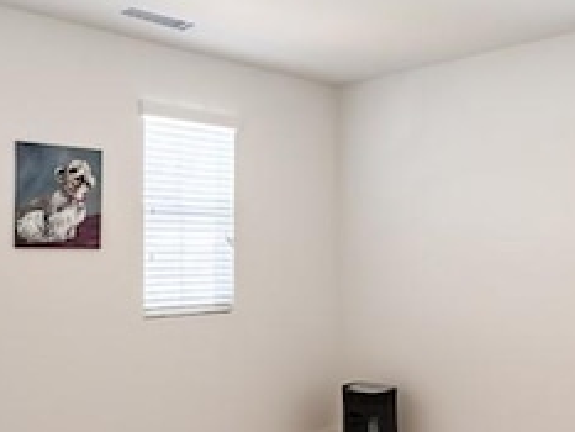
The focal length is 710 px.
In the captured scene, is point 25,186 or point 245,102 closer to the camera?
point 25,186

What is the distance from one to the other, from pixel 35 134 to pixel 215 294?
4.60 ft

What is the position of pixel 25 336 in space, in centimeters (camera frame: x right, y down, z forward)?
(-128, 62, 390)

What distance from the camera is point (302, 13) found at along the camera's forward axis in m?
3.74

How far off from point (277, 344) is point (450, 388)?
48.0 inches

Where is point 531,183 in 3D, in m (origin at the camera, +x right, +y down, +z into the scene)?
(1.43, -0.19, 3.97)

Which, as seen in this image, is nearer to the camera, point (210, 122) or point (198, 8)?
point (198, 8)

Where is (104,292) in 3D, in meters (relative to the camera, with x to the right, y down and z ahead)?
(-0.96, 0.43, 4.18)

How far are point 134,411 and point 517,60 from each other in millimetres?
2997

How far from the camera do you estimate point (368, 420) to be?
441cm

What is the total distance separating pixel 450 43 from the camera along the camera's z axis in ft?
13.5

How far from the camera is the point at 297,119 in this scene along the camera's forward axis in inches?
201

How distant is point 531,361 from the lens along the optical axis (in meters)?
3.92

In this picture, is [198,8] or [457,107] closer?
[198,8]

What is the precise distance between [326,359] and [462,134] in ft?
6.30

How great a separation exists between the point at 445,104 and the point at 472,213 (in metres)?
0.74

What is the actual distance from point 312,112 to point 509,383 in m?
2.36

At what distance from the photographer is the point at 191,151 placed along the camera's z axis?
4594 mm

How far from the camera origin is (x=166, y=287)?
4443 millimetres

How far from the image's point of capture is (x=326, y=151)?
17.2 ft

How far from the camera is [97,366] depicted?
13.5ft
